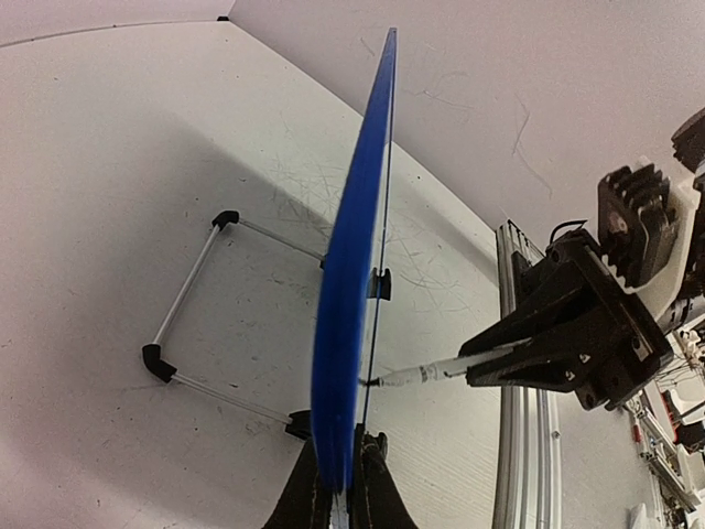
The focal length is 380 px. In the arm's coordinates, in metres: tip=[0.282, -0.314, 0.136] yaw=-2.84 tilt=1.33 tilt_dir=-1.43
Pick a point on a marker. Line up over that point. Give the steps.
Marker: at (452, 368)
Where the gripper would land: (214, 502)
Gap right in the image ≈ 0.078 m
Gap up in the image ≈ 0.059 m
Image right, in the arm's axes = (cos(yaw), sin(yaw)) = (cos(-2.84), sin(-2.84)) = (-0.955, -0.297)
Image up, in the arm's axes = (-sin(yaw), cos(yaw)) = (0.297, -0.955)
Move = gap right × image right + gap up × image up = 0.078 × (-0.955, -0.297) + 0.059 × (0.297, -0.955) = (-0.057, -0.080) m
Goal = tip + move = (0.282, -0.314) + (-0.057, -0.080) = (0.225, -0.394) m
Length of the move = √((-0.057)² + (-0.080)²) = 0.098 m
Lined up before the move (within 0.02 m)? 0.098 ≥ 0.02, so no
